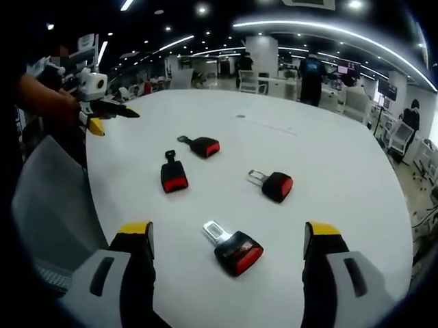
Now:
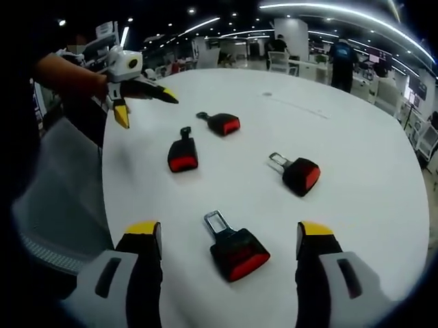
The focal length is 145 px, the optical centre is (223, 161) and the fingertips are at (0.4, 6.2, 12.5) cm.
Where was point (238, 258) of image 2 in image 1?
[238, 255]
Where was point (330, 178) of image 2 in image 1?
[303, 186]
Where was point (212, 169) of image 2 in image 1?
[200, 187]
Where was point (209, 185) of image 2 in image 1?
[200, 201]
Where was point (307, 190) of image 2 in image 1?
[283, 197]
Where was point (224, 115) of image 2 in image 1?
[205, 139]
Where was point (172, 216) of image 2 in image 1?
[171, 230]
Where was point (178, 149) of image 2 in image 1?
[169, 171]
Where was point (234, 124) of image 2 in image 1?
[215, 147]
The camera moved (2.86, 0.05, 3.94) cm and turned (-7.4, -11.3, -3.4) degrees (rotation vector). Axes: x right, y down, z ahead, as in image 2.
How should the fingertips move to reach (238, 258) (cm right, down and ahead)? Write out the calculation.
In image 1: (238, 255)
Lens distortion: noticeable, but triangulation still works here
Without the rotation = (238, 255) rotated by (7.4, 11.3, 3.4) degrees = (261, 235)
Parallax in x = 261 − 238 = 23 px
Pixels from centre = 261 − 223 = 38 px
Depth = (focal length × move right − pixels from centre × move ahead) ÷ parallax = (145 × 2.86 − 38 × 3.94) ÷ 23 = (414.7 − 149.72) ÷ 23 = 264.98 ÷ 23 = 11.5 cm
Right of the camera ≈ 1.4 cm
Down from the camera ≈ 9.2 cm
From the fingertips = (right, down, depth) − fingertips = (1.4, 9.2, 11.5) − (0.4, 6.2, 12.5) = (1.0, 3.0, -1.0) cm
Between the fingers? no
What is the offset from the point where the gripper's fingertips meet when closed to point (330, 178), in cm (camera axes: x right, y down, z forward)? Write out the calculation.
In image 1: (303, 186)
Lens distortion: too large to triangulate
Depth ≈ 19.7 cm
Right of the camera ≈ 18.2 cm
Down from the camera ≈ 2.8 cm
From the fingertips = (right, down, depth) − fingertips = (18.2, 2.8, 19.7) − (0.4, 6.2, 12.5) = (17.8, -3.4, 7.2) cm
Between the fingers? no
